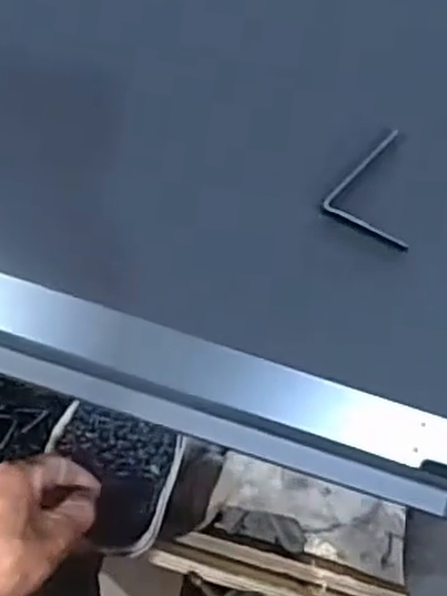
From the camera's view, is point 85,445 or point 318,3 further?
point 85,445

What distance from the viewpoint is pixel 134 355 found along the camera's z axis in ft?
1.580

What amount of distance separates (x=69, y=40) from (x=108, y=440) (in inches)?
12.63

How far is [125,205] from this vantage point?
591 millimetres

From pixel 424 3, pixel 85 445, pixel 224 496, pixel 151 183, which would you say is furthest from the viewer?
pixel 224 496

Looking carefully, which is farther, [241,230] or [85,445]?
[85,445]

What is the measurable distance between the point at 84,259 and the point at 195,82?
156 mm

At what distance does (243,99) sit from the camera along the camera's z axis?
0.588m

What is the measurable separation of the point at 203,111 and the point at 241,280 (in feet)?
0.429

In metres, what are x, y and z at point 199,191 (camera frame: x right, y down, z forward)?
(-0.018, -0.081, 0.597)

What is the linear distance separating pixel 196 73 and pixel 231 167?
0.244 ft

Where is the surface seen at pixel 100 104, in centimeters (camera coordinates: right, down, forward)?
(-9.1, -14.3, 58.1)

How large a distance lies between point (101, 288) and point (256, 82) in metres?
0.192

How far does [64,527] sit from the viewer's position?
559 millimetres

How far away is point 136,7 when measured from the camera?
0.571 m

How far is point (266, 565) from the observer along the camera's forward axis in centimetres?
72.4

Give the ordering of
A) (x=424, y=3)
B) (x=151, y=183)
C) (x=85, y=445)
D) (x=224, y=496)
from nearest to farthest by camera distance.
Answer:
(x=424, y=3), (x=151, y=183), (x=85, y=445), (x=224, y=496)

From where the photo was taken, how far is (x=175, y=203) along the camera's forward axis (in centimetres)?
59.8

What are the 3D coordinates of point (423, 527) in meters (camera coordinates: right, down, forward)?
(0.119, 0.136, 0.474)

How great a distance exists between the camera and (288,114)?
22.98 inches

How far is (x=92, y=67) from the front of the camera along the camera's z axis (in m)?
0.575

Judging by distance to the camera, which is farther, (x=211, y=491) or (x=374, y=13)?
(x=211, y=491)

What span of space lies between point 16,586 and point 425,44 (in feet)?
1.479
